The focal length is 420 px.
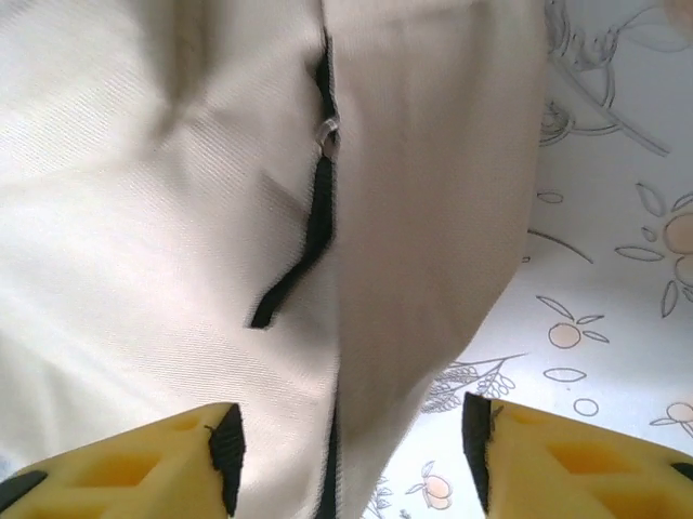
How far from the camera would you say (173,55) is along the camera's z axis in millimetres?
96

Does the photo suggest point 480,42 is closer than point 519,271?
Yes

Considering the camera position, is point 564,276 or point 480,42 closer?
point 480,42

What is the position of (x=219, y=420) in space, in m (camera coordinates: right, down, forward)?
(-0.026, 0.032, 0.083)

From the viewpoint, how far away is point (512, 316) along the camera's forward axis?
13.2 centimetres

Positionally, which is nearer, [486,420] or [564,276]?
[486,420]

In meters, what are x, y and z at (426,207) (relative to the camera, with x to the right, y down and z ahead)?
(0.018, -0.013, 0.102)

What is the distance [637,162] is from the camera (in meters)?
0.111

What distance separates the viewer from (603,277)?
0.119m

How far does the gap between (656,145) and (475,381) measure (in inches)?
3.39

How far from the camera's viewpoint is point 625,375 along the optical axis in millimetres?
120

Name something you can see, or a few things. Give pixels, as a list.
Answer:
- small clear ring (328, 128)

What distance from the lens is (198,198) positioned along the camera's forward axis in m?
0.106

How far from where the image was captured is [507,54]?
0.324ft

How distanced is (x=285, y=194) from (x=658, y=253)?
0.100 metres

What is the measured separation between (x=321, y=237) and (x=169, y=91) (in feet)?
0.160

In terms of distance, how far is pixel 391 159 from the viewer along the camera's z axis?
0.096 meters

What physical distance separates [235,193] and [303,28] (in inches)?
1.65
